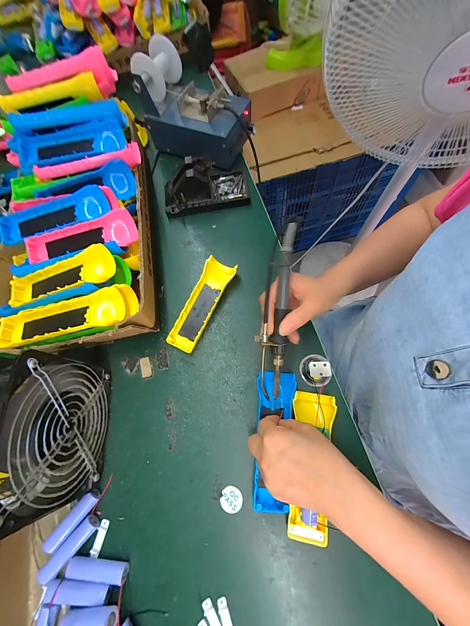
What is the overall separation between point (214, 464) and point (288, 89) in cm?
103.5

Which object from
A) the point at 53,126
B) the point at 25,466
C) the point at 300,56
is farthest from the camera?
the point at 300,56

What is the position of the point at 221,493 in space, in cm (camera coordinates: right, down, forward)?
(-1.7, 22.5, 29.1)

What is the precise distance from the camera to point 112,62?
0.566 meters

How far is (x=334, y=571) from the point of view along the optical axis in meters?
0.259

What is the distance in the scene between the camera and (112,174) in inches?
14.06

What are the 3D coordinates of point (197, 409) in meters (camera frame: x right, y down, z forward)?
(-0.052, 0.135, 0.326)

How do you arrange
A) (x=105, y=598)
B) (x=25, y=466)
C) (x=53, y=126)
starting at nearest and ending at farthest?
(x=25, y=466) < (x=105, y=598) < (x=53, y=126)

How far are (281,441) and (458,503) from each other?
127 millimetres

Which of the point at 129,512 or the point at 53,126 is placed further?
the point at 53,126

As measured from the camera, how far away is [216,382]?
1.101 feet

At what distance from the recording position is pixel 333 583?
0.256 meters

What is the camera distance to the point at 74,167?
0.350 meters

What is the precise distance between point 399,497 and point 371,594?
10.5cm

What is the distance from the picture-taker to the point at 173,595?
10.26 inches

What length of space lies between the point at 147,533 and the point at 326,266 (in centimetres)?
118.4

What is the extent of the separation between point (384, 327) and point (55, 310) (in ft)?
1.279

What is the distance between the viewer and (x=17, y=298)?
0.332 m

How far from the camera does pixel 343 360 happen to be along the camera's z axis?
1.134ft

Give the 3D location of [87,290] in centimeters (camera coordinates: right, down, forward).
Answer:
(-18.9, -2.9, 30.1)

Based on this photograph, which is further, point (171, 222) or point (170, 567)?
point (171, 222)

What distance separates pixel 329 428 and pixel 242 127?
20.35 inches
